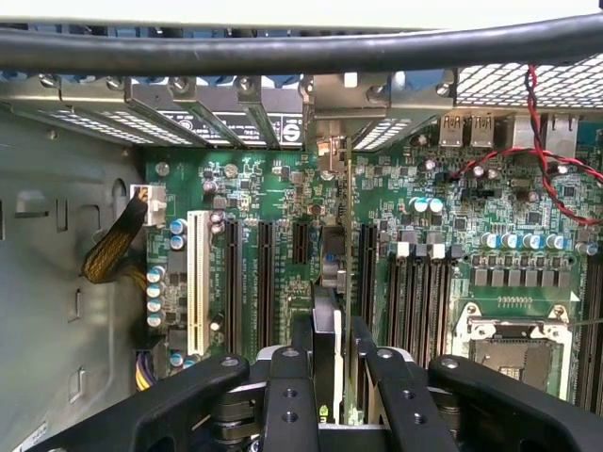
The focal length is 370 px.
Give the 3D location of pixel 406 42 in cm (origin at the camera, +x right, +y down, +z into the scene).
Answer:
(2.1, -3.8, 7.4)

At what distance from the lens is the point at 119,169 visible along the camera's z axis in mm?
209

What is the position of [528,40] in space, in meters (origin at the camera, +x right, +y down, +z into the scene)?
(0.045, -0.038, 0.073)

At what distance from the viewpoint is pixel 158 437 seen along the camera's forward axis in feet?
0.27

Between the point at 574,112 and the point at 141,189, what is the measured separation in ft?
0.76

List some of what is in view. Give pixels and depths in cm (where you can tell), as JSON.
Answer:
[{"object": "motherboard", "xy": [254, 188], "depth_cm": 22.7}, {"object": "gpu", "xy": [326, 282]}]

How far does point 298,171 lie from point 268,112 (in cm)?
9.5

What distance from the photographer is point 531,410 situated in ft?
0.27

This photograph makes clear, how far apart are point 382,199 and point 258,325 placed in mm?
108

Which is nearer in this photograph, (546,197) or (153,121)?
(153,121)

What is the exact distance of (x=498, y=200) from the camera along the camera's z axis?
22.6 centimetres

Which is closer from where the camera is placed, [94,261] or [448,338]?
[94,261]

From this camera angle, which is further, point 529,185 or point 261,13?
point 529,185

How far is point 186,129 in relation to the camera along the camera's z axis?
169mm

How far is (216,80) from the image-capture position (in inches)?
4.29

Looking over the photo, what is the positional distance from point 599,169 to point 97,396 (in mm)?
318

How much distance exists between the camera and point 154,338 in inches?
8.90

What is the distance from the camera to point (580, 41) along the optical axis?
0.238 ft
